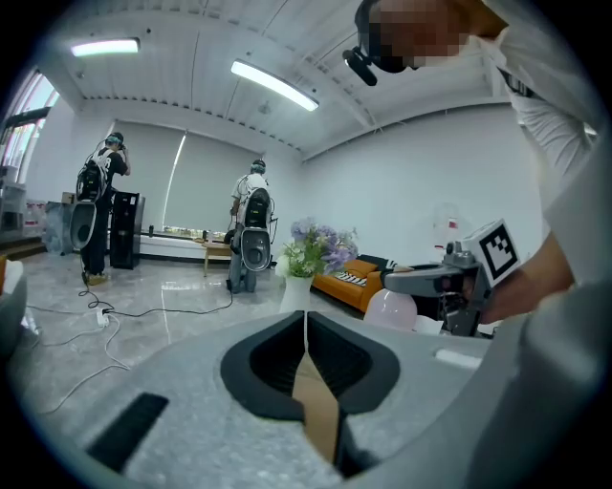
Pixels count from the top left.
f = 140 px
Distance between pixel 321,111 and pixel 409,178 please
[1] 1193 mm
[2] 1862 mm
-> 2
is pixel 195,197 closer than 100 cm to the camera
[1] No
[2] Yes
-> 1
